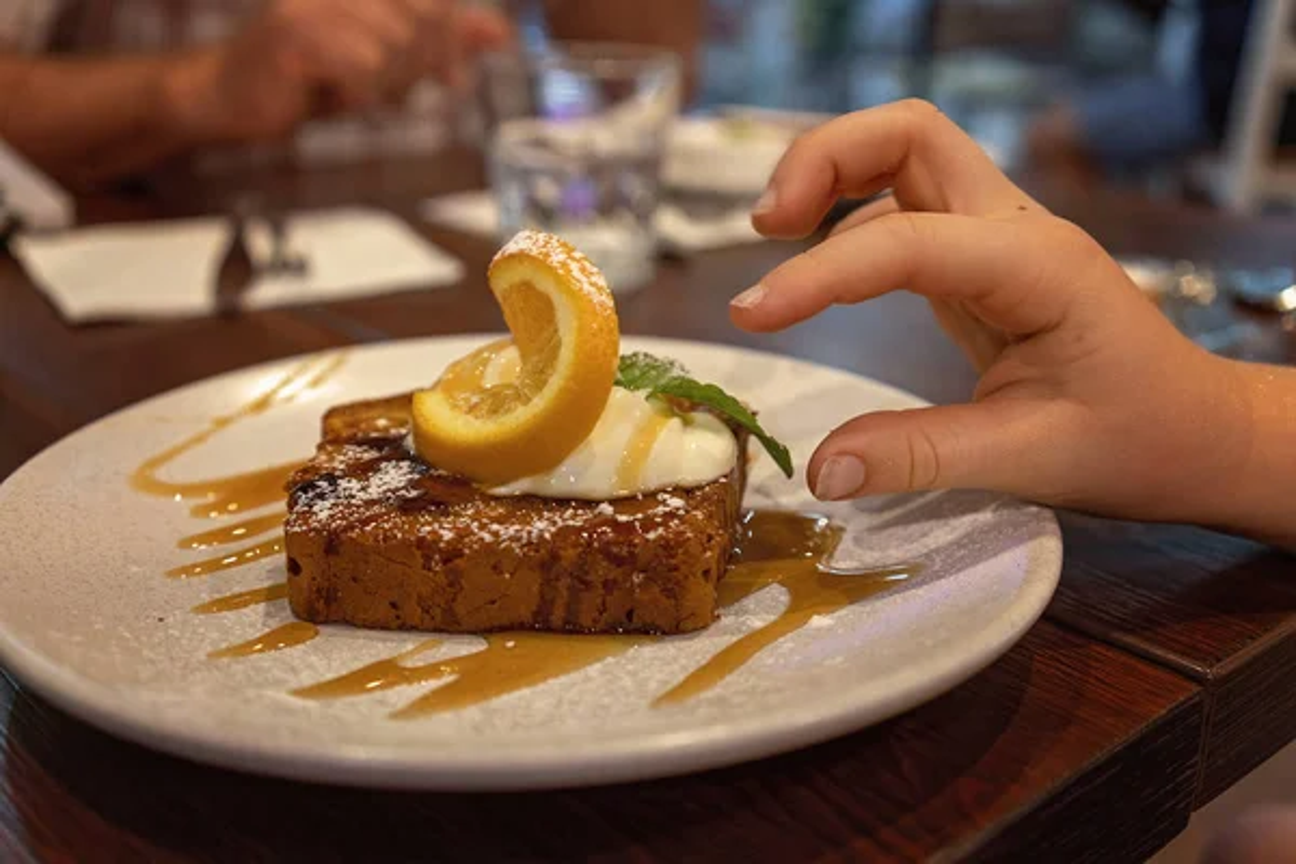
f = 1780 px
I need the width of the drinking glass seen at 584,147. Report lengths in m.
0.078m
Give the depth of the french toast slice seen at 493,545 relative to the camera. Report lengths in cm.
38.7cm
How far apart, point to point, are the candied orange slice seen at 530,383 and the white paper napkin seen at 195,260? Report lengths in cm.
33.6cm
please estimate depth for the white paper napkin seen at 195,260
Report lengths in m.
0.704m
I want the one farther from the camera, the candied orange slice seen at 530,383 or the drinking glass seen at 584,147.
the drinking glass
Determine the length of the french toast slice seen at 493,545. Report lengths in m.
0.096m
